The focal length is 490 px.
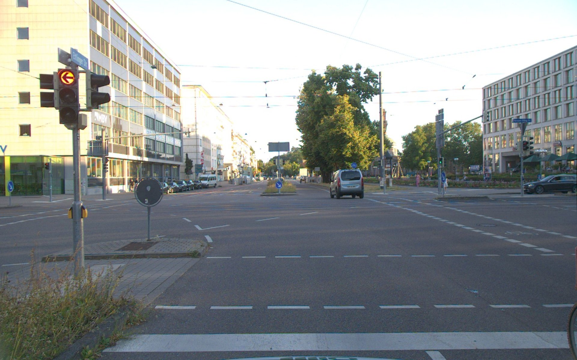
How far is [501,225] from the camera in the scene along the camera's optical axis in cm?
1529

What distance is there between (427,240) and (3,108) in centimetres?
5354

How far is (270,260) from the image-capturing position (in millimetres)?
9388

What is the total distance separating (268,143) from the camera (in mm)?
46069

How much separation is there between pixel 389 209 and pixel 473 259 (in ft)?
39.2

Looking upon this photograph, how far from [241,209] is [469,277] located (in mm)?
16912

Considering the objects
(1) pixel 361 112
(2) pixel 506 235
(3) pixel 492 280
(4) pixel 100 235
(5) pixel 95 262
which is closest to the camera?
(3) pixel 492 280

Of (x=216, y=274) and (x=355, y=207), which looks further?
(x=355, y=207)

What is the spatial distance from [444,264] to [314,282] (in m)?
2.85

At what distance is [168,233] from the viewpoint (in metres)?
14.1

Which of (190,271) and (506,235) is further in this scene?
(506,235)

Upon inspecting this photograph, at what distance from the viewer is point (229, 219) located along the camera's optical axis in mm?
17841

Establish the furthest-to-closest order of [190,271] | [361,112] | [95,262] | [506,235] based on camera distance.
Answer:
[361,112]
[506,235]
[95,262]
[190,271]

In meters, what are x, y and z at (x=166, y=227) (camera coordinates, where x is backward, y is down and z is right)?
(-15.79, 1.57, -4.13)

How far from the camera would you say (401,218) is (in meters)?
17.7

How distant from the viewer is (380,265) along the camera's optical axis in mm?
8742

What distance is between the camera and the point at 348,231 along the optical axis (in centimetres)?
1411

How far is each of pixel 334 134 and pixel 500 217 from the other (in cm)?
4298

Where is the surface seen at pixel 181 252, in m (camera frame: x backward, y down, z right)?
(-9.81, 1.46, -2.27)

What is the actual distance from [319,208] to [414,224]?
25.2 ft

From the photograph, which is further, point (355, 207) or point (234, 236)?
point (355, 207)

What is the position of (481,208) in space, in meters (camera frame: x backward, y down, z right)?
(-20.55, 1.29, 7.99)

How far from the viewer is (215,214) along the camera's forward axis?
1978 cm
